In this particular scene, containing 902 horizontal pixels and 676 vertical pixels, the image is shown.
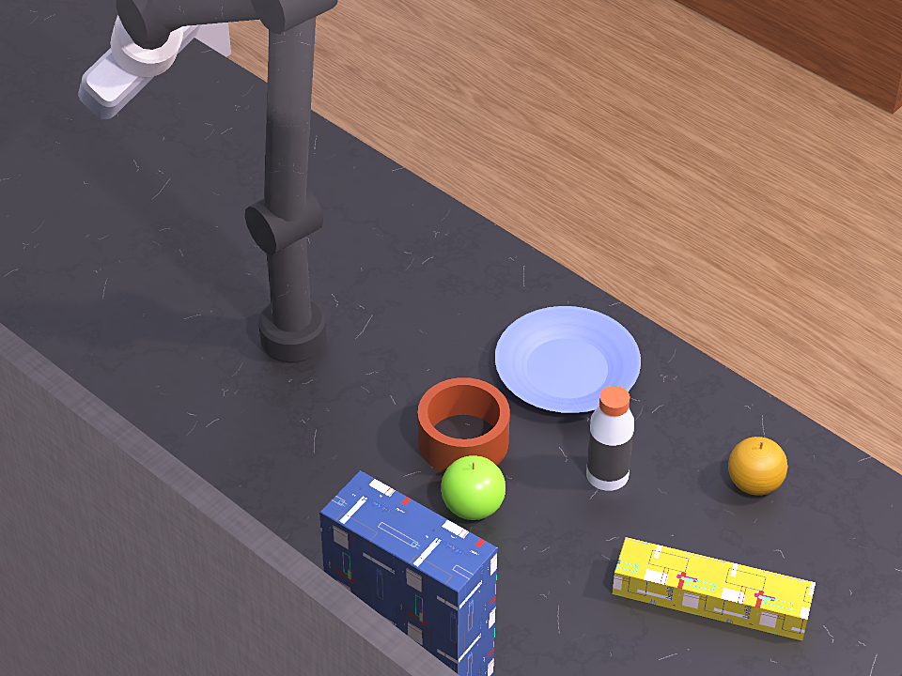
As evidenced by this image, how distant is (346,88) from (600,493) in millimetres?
1598

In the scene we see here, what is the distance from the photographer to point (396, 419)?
6.972 feet

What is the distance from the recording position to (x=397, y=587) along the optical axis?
176.1cm

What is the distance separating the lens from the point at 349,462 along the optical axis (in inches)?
82.02

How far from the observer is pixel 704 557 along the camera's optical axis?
1952 millimetres

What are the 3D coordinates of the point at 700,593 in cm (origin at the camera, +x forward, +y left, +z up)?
(192.3, -24.3, -24.9)

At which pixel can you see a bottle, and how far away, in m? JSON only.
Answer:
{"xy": [611, 440], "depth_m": 2.000}

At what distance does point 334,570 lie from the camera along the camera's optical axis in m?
1.81

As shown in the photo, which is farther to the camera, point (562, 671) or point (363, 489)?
point (562, 671)

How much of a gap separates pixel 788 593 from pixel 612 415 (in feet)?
0.81

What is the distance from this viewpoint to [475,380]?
2099 mm

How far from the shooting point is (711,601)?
192.6 cm

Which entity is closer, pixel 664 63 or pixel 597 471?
pixel 597 471

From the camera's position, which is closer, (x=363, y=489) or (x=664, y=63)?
(x=363, y=489)

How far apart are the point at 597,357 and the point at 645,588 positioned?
1.084ft

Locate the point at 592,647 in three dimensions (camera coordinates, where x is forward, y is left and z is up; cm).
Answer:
(192.3, -13.7, -30.1)

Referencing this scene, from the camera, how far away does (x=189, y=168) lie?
94.57 inches

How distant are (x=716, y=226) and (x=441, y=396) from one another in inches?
49.83
